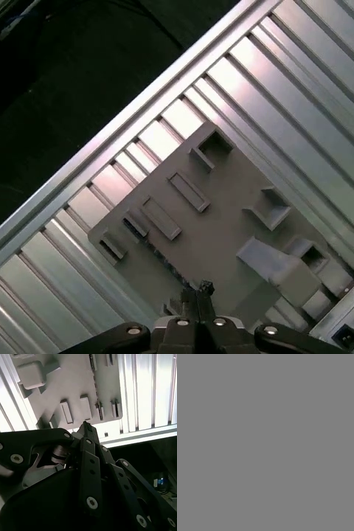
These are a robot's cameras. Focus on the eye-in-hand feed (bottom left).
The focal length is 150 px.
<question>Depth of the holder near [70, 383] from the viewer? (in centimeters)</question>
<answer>31.1 centimeters</answer>
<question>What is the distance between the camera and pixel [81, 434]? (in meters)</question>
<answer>0.143 meters</answer>
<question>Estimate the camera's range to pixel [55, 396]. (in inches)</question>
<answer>12.7 inches</answer>
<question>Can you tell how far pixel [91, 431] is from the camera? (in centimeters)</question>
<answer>15.5 centimeters</answer>
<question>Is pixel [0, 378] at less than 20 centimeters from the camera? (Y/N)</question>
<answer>N</answer>
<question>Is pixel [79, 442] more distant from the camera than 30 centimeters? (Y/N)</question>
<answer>N</answer>
